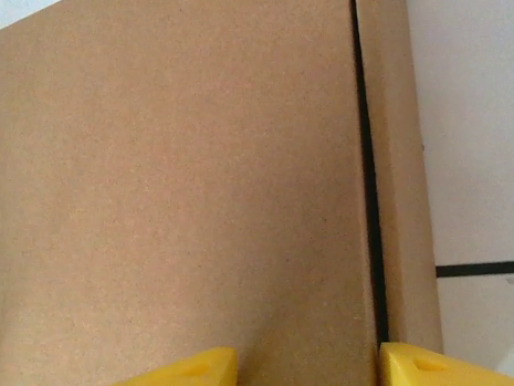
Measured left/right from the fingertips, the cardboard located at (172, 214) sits 3.5 centimeters left.
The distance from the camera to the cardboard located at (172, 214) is 11.3 centimeters.
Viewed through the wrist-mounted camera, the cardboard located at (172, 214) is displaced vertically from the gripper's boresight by 2.0 centimeters up.
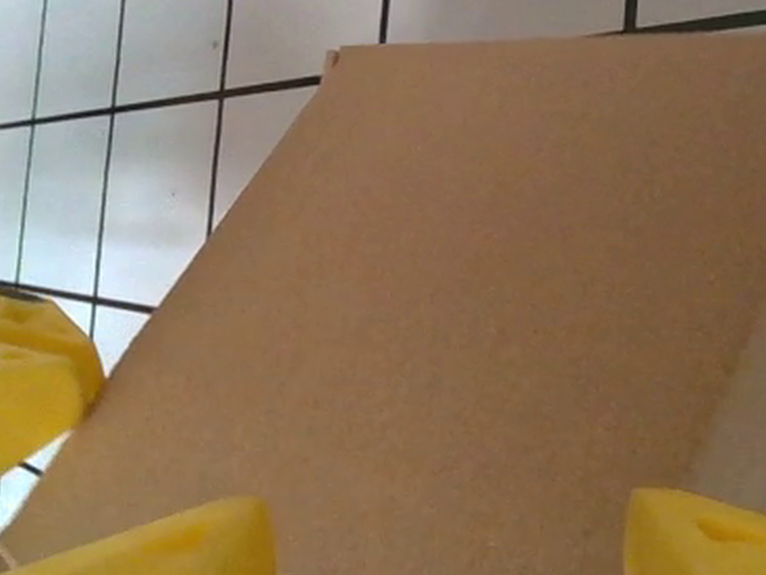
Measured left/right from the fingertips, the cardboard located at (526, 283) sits 1.6 centimeters right.
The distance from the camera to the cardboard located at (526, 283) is 15.1 centimeters.
